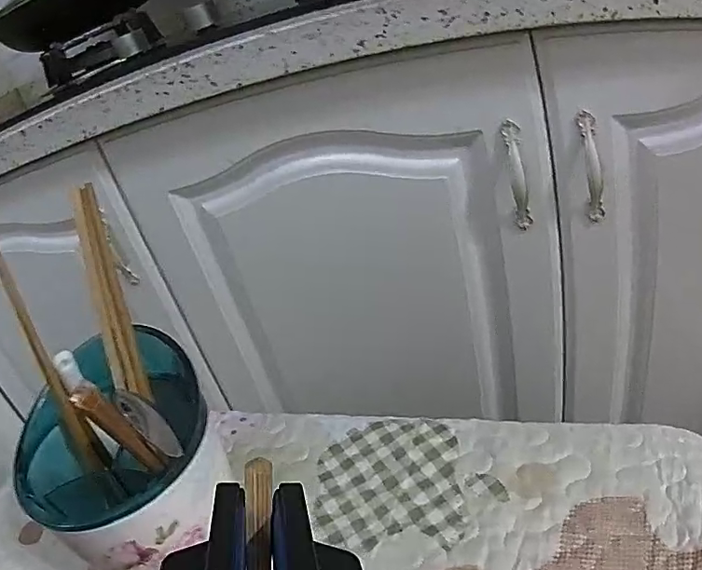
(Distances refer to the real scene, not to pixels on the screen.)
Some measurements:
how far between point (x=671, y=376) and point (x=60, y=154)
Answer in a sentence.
I get 74.4 cm.
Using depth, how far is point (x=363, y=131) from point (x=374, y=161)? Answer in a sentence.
I get 3.1 cm.
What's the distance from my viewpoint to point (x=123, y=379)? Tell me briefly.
31.3 cm.
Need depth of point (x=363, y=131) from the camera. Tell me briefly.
Somewhere near 51.6 cm.
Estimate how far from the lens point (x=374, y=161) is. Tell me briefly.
53.2 cm from the camera.
